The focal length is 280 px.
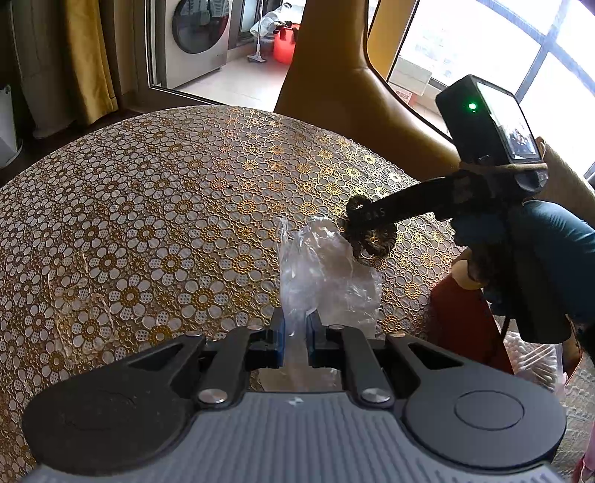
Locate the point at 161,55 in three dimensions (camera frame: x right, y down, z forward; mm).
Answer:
(-700, -1010, 1084)

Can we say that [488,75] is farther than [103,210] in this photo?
Yes

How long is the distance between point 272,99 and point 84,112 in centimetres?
104.0

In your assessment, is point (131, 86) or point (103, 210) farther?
point (131, 86)

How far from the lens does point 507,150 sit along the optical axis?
0.114 m

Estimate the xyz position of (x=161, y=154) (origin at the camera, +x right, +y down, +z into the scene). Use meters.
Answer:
(-0.163, -0.114, 0.301)

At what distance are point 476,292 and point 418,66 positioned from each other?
1.974m

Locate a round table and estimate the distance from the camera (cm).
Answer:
(149, 208), 25.5 cm

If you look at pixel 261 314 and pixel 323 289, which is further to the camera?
pixel 261 314

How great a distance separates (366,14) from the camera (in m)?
0.433

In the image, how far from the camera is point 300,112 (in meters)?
0.624

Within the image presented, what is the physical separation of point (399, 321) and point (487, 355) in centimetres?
9.0

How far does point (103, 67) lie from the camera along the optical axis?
84.6 centimetres

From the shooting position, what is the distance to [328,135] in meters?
0.383

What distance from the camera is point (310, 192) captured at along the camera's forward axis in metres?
0.305

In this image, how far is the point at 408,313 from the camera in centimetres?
24.2

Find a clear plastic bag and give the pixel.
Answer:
[327,268]

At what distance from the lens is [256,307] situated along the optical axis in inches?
8.68

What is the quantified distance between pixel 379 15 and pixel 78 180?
0.798 metres
